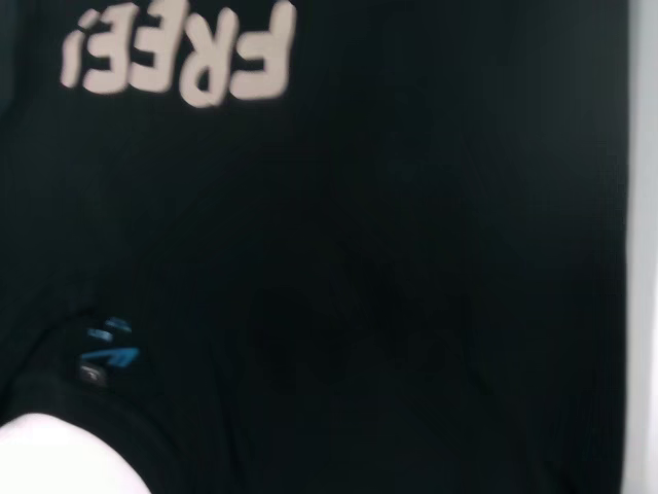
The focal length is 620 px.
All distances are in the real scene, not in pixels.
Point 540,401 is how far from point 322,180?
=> about 13.3 centimeters
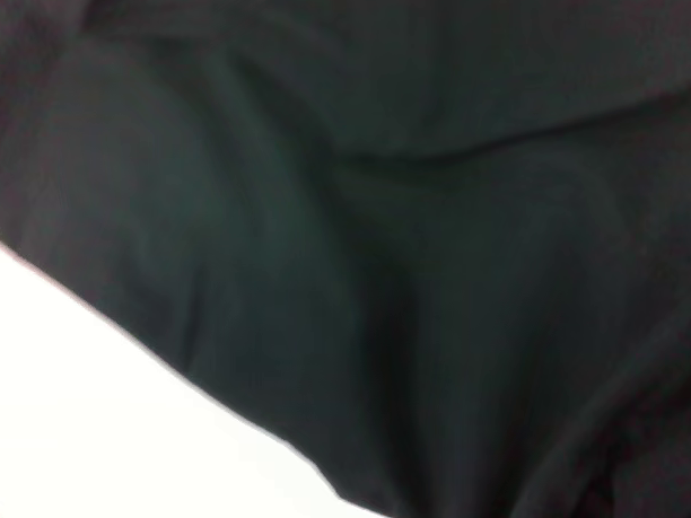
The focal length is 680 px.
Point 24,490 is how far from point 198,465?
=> about 9.9 centimeters
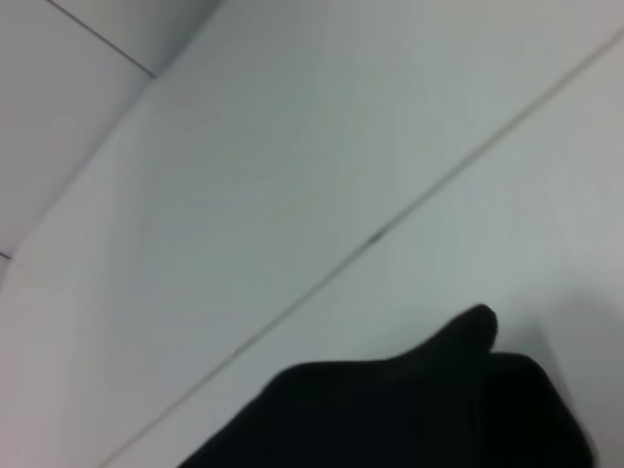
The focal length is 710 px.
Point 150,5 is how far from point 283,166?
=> about 47.7 centimeters
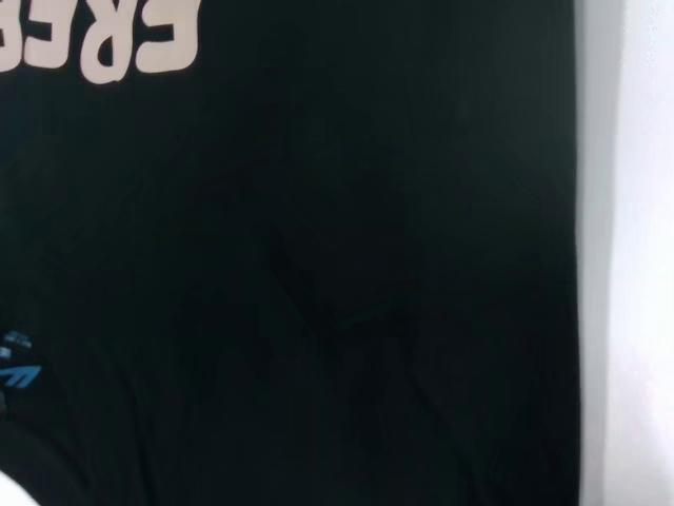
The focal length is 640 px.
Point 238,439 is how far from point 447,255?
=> about 10.6 centimeters
